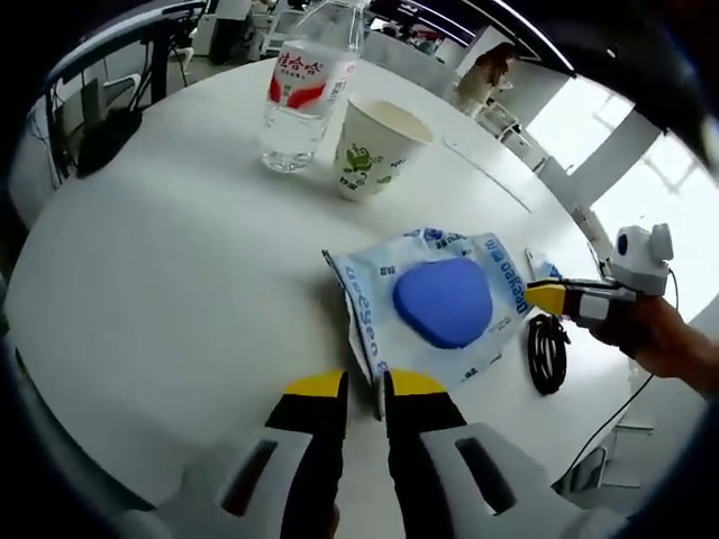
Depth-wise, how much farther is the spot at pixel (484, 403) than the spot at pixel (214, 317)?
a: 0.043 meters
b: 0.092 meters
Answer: a
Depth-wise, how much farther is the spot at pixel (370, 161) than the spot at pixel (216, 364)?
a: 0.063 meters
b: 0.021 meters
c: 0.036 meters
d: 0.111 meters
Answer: a
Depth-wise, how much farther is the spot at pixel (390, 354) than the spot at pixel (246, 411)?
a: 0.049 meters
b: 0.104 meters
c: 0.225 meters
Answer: a
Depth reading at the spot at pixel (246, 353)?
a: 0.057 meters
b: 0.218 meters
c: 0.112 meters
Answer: c
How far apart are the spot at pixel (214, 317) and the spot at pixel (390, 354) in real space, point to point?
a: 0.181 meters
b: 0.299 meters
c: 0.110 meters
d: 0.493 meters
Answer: c
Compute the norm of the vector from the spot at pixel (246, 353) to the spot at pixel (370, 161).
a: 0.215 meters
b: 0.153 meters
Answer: b
